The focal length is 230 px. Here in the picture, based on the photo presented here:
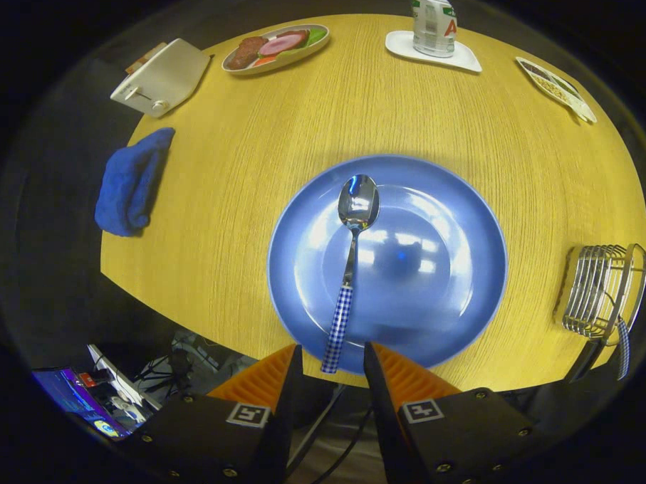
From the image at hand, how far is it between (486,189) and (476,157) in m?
0.041

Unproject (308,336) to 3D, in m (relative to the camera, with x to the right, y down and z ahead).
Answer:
(-0.013, 0.093, 0.186)

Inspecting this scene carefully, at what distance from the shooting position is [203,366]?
1030 millimetres

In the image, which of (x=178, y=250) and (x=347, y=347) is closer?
(x=347, y=347)

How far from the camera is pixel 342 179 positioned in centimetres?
19.8

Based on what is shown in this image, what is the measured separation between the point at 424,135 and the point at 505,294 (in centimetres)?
20.0

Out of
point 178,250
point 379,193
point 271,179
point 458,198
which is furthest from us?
point 178,250

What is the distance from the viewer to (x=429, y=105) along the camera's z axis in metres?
0.204

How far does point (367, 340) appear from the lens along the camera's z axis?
0.190 metres

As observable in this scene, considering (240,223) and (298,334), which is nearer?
(298,334)

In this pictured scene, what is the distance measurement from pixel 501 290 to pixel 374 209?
13.6 centimetres

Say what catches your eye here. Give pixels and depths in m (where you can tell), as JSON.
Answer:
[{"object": "blue plate", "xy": [441, 225], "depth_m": 0.185}, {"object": "drink can", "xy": [434, 23]}, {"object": "blue-checked handle", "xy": [623, 346]}, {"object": "wire cutlery holder", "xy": [598, 290]}, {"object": "white box", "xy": [160, 77]}, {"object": "screen", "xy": [78, 400]}]

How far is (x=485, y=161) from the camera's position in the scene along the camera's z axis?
7.26 inches

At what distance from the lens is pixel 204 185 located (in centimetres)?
27.5

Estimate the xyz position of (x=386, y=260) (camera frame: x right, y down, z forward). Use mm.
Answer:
(55, 18, 197)

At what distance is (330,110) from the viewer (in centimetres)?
23.5

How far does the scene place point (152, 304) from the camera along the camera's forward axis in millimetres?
297

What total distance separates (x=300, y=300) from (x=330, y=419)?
257 millimetres
